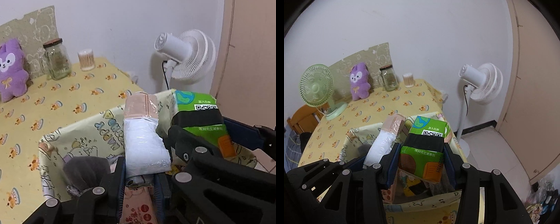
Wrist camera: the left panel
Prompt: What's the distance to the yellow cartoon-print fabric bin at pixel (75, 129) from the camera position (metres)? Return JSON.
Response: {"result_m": 0.164}

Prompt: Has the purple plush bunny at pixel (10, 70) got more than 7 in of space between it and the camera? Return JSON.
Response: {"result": true}

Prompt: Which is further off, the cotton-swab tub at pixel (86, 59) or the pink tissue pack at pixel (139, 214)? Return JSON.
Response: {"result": "cotton-swab tub"}

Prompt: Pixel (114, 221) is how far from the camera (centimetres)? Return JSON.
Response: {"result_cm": 6.0}

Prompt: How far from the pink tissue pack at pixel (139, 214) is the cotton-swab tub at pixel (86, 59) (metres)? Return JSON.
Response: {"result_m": 0.509}

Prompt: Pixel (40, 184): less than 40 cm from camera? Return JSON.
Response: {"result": true}

